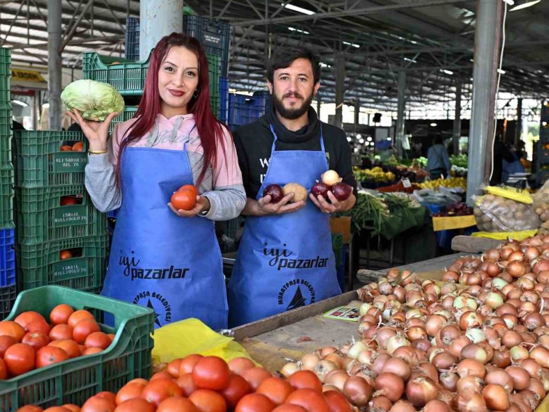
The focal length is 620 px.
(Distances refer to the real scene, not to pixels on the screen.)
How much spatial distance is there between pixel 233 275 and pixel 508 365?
1629 mm

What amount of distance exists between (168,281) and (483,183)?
4.04m

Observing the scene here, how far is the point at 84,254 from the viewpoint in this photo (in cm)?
320

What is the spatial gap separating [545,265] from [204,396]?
94.4 inches

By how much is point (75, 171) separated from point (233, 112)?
264 cm

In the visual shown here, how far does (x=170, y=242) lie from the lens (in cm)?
282

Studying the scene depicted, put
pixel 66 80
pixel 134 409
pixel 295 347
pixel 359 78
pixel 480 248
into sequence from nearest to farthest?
1. pixel 134 409
2. pixel 295 347
3. pixel 480 248
4. pixel 66 80
5. pixel 359 78

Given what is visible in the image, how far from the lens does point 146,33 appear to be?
450 cm

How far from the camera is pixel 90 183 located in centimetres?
282

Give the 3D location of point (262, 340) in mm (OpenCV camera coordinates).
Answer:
(-49, 549, 2536)

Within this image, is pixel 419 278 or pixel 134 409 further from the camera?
pixel 419 278

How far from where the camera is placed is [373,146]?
23.8 metres

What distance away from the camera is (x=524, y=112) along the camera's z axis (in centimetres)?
4602

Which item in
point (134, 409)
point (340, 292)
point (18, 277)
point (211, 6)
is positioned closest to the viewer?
point (134, 409)

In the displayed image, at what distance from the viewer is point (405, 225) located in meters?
8.21

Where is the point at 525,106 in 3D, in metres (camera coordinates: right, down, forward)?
(18.17, -7.20, 45.83)

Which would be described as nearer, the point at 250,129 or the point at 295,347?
the point at 295,347

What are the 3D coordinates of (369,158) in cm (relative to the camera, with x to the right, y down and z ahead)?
(243, -123, 1608)

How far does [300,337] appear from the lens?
2.58 m

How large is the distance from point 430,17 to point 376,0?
2520 mm

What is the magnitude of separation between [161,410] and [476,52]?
8.99 metres

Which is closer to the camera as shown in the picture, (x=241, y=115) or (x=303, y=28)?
(x=241, y=115)

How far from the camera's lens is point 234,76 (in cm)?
2445
